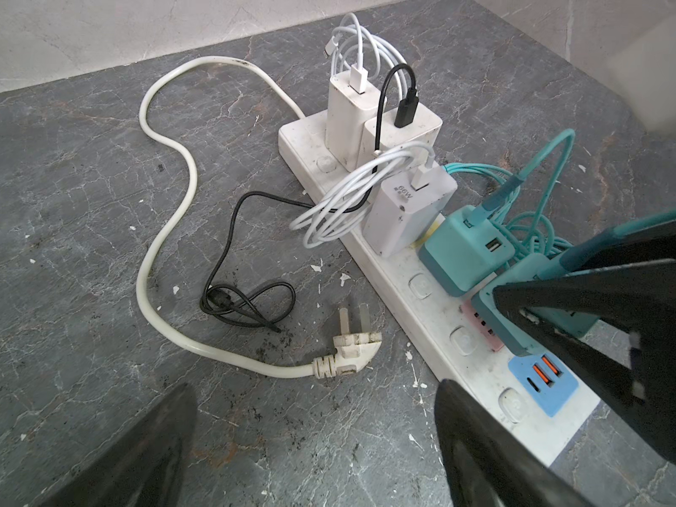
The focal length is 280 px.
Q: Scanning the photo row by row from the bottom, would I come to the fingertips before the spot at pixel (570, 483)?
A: No.
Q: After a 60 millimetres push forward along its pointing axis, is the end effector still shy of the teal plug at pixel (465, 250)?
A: yes
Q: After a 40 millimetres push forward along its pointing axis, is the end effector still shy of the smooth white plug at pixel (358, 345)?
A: yes
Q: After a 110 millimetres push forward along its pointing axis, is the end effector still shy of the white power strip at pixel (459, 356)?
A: no
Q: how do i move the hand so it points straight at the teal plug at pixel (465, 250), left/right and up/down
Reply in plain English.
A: You'd go 92 millimetres to the right and 4 millimetres up.
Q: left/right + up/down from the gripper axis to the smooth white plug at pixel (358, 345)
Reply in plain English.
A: To line the gripper up with the smooth white plug at pixel (358, 345) in its own frame, it should move 27 millimetres to the right and 55 millimetres down.
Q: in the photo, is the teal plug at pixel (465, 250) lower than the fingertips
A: No.
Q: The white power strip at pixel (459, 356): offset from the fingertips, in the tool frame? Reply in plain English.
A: Measured from the fingertips in the gripper frame, the white power strip at pixel (459, 356) lies 93 millimetres to the right, 59 millimetres down and 72 millimetres forward.
